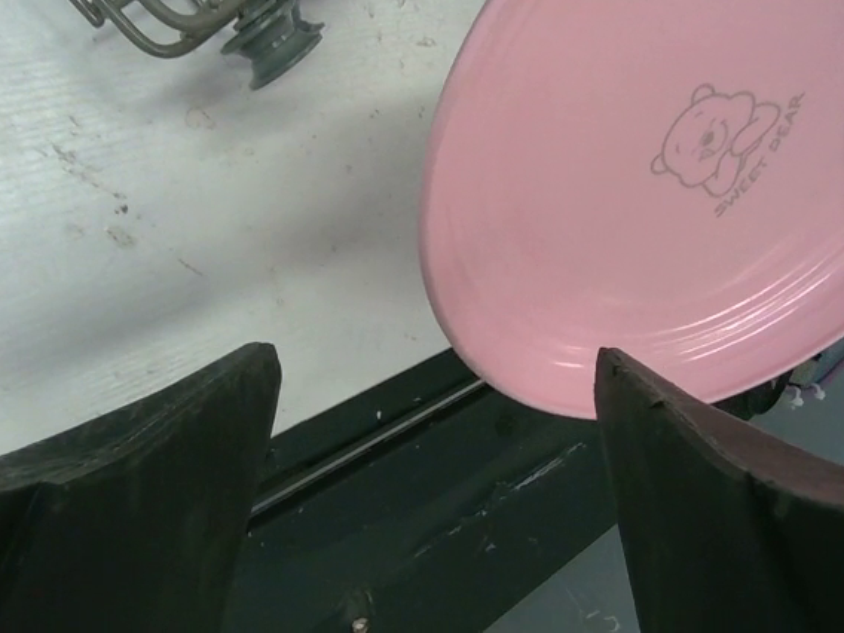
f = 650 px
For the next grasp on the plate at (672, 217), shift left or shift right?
Right, as far as I can tell.

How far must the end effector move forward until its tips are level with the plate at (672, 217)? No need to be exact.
Roughly 7 cm.

